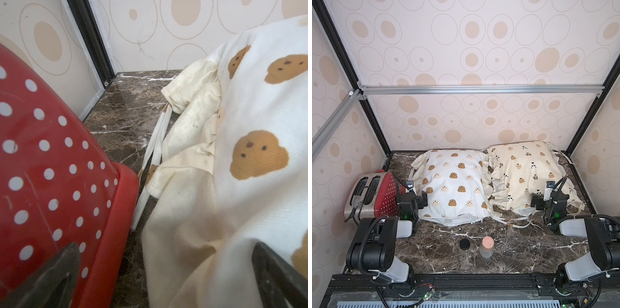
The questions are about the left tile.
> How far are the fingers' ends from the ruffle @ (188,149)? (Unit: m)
0.106
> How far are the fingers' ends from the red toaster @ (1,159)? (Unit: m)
0.091
